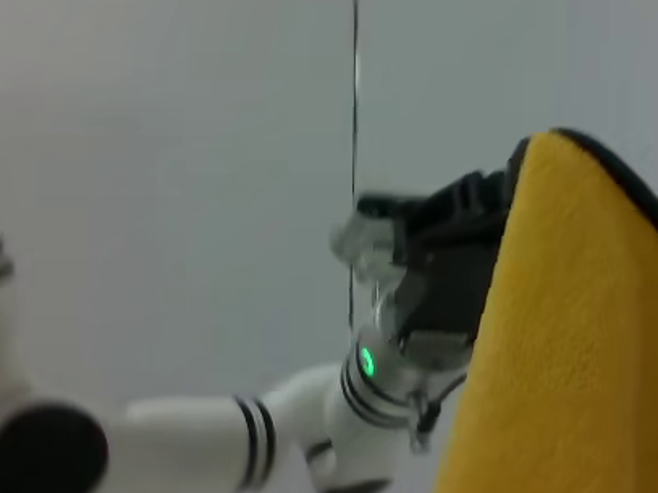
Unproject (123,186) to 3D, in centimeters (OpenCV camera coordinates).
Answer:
(-17.3, -5.1, 84.9)

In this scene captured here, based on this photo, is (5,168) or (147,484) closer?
(147,484)

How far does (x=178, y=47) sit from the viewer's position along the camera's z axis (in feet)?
2.880

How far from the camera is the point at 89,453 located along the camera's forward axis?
0.511m

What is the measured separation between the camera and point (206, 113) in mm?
868

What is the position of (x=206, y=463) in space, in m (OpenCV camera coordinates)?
(-0.070, 0.123, 0.563)

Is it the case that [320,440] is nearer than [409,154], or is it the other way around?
[320,440]

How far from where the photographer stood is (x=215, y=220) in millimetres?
852

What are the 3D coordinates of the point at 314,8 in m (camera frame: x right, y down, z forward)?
(-0.013, -0.216, 0.898)

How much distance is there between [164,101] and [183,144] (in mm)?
42

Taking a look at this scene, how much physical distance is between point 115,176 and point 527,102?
37.5 centimetres

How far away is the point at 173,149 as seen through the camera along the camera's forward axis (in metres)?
0.860

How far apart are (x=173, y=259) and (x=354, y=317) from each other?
16.1cm

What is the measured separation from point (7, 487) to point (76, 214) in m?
0.381

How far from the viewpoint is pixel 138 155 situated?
0.856m

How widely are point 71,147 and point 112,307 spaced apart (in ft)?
0.462

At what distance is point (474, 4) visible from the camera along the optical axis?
0.915 meters

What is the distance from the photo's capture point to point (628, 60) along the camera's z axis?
3.012 ft

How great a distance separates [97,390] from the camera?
81.8 cm

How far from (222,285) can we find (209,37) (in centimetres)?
22.2

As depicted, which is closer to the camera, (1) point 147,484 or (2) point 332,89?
(1) point 147,484
